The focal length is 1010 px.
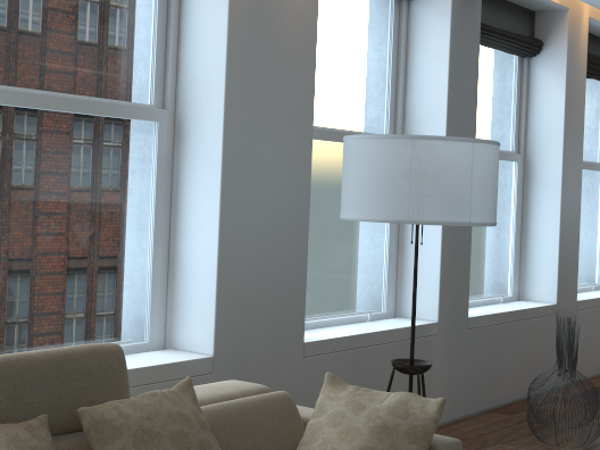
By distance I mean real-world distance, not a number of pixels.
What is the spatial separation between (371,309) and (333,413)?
8.86 feet

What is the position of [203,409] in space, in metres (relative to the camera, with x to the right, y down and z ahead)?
(-0.34, 0.65, 3.61)

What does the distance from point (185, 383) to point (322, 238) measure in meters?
2.62

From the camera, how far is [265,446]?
3715mm

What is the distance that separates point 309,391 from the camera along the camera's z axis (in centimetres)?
542

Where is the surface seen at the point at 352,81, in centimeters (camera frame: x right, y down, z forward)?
(33, -89, 621)

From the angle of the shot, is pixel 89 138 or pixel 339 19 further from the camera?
pixel 339 19

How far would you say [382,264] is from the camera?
6.52 m

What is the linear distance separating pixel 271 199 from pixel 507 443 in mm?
2277

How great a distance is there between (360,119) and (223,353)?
6.78 ft

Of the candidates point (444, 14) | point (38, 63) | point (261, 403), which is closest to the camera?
point (261, 403)

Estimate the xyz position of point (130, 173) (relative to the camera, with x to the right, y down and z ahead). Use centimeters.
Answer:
(-80, -25, 478)

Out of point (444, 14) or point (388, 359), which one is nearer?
point (388, 359)

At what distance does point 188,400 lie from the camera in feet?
11.2

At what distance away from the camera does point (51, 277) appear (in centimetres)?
446

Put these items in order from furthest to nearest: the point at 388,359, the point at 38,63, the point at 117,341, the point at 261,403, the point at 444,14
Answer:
the point at 444,14 → the point at 388,359 → the point at 117,341 → the point at 38,63 → the point at 261,403

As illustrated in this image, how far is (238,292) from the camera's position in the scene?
4.92m

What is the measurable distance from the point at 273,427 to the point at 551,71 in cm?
503

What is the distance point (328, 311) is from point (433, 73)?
170cm

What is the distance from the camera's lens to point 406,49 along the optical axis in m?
6.60

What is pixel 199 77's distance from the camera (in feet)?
16.0

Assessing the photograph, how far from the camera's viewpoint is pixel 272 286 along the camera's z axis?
202 inches

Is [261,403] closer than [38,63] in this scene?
Yes
